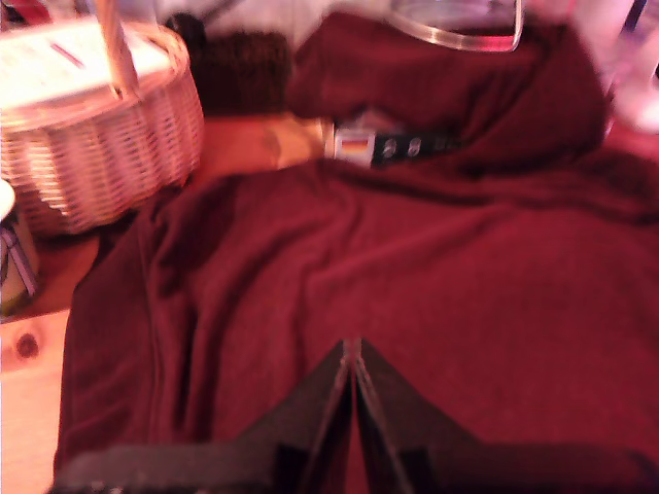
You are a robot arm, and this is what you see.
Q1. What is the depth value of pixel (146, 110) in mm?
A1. Its depth is about 372 mm.

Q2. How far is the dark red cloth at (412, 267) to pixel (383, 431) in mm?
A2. ~323 mm

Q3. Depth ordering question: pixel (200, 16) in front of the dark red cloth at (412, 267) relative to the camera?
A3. No

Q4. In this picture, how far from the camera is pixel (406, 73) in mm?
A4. 421 mm from the camera.

